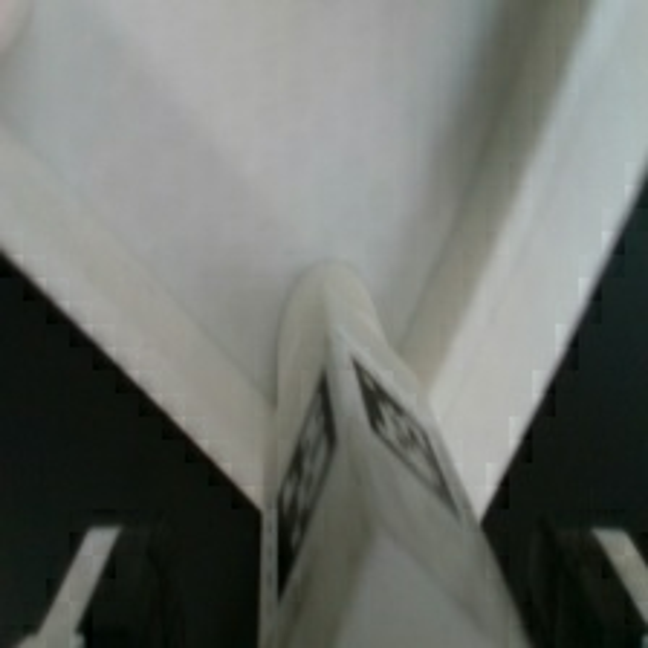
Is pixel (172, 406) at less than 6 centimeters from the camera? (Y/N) N
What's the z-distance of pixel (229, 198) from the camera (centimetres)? 13 centimeters
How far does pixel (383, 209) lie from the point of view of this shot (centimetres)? 14 centimeters
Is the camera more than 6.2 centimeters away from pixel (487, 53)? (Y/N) Y
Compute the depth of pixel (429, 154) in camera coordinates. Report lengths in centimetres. 14 centimeters
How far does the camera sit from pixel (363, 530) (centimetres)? 6 centimeters
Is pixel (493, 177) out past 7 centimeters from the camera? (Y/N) Y
